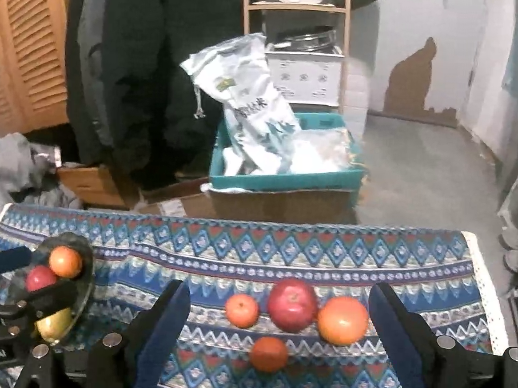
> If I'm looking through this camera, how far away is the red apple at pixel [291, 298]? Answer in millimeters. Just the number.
324
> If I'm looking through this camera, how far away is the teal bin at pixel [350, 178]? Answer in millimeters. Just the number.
604
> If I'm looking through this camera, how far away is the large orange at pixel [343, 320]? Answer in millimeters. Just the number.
308
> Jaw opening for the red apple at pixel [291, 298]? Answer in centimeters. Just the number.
6.3
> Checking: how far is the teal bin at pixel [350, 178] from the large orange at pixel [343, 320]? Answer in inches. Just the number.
14.7
